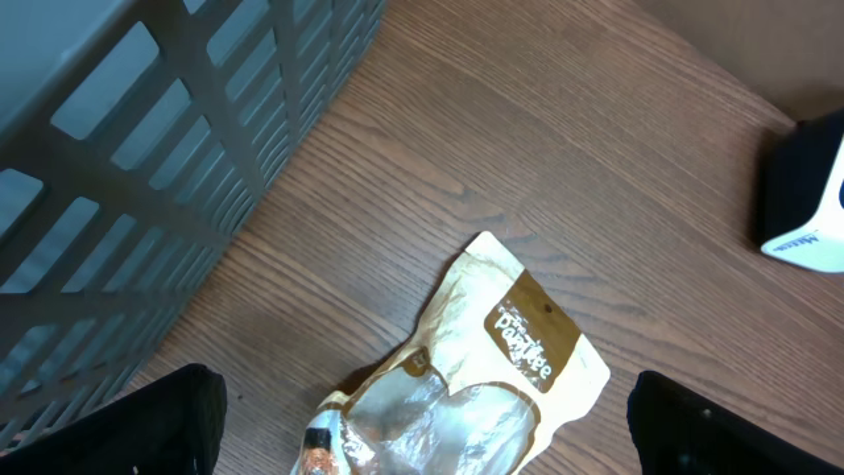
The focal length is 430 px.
How far forward along the tool axis does the grey basket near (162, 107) sit relative to the gripper's fingertips?
Options: 2.8 centimeters | 4.2 centimeters
-> 4.2 centimeters
What's the sideways correction so the jaws line up with the snack bag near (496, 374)?
Options: 5.1 centimeters left | 5.1 centimeters right
-> 5.1 centimeters right
Find the gripper-frame vertical offset from the pointing axis to the grey basket.
Options: 5.5 centimeters down | 5.5 centimeters up
-> 5.5 centimeters up
How far does the hand have to reach forward to get level with the snack bag?
Options: 15.3 centimeters | 3.6 centimeters | 7.4 centimeters
-> 15.3 centimeters
Tell me which way, left or right, the TCP should go for the grey basket.
Options: left | right
-> left
